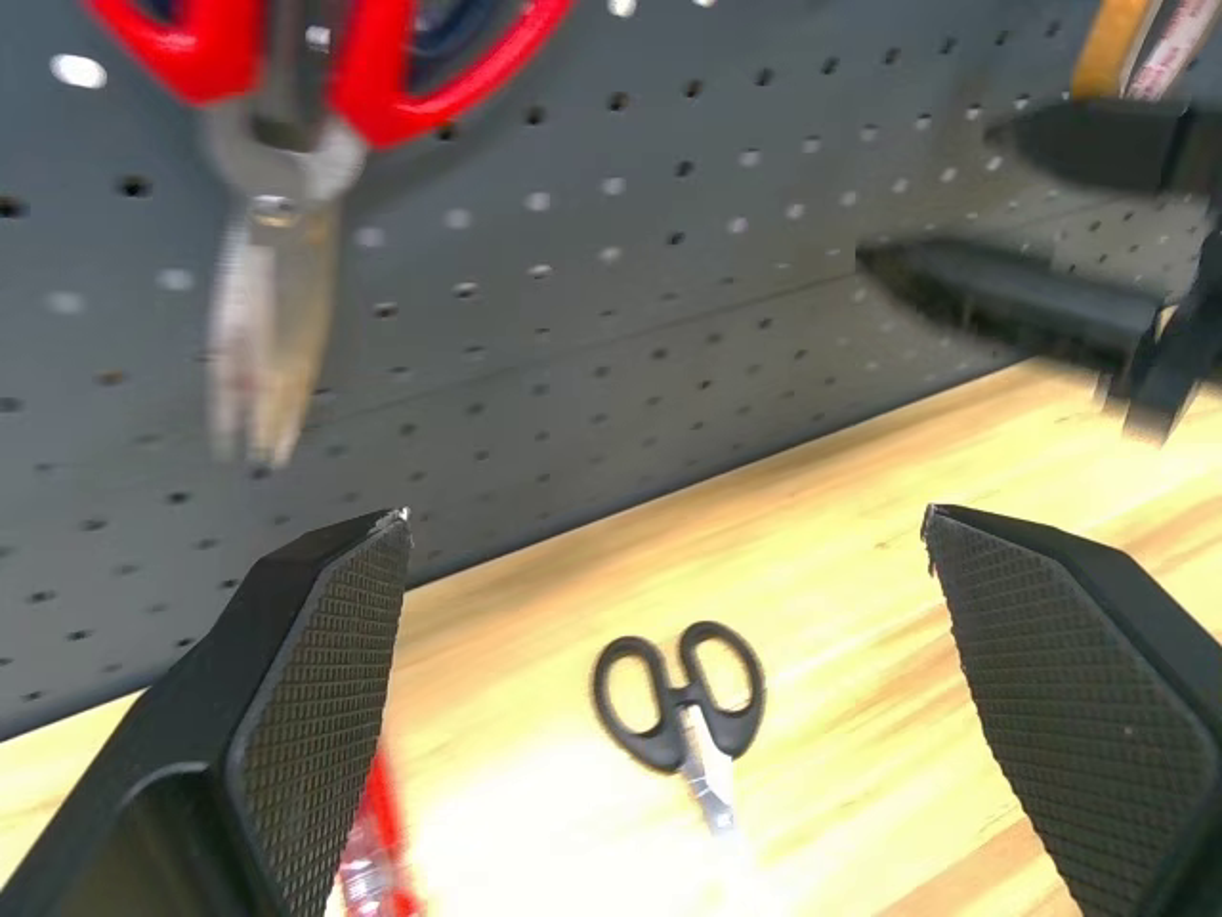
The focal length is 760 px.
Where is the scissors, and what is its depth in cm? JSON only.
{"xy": [697, 736], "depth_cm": 28.6}
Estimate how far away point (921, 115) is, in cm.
26.2
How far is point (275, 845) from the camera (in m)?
0.06
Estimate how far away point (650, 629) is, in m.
0.32
